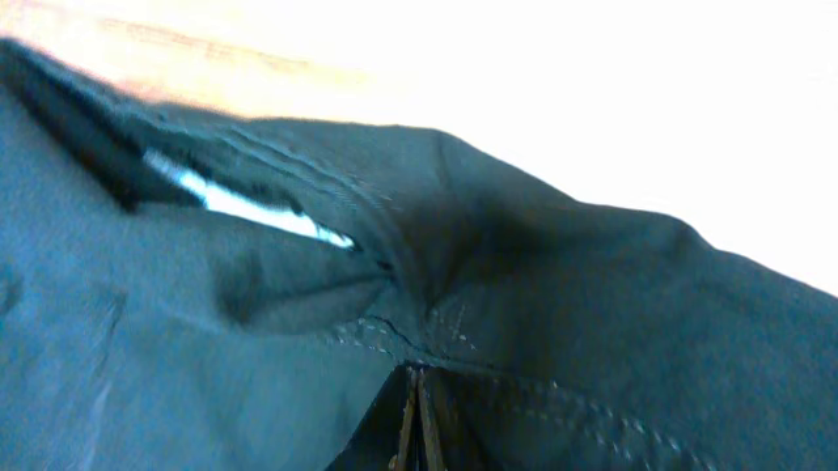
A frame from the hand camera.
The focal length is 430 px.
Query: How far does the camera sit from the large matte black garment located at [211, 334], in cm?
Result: 15.4 centimetres
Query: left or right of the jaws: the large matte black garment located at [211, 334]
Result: Left
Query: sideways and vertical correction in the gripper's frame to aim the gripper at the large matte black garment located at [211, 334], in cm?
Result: Left 7.4 centimetres, then down 2.6 centimetres
